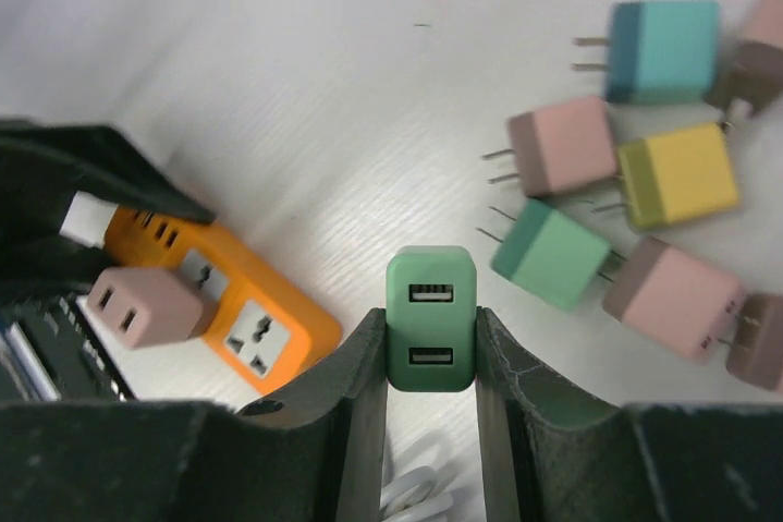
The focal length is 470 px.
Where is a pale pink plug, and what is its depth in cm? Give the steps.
Location: (674, 296)
Endpoints: (652, 338), (697, 258)
Size in the image = √((697 - 652)² + (338 - 258)²) = 92 px
True size ≈ 4.0 cm
Distance from the camera = focal length × true size / size in the image = 470 × 4.0 / 92 = 20.4 cm
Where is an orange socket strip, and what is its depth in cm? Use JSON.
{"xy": [273, 331], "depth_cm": 25.8}
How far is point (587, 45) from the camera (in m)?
0.242
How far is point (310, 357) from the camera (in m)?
0.256
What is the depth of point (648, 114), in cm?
23.5
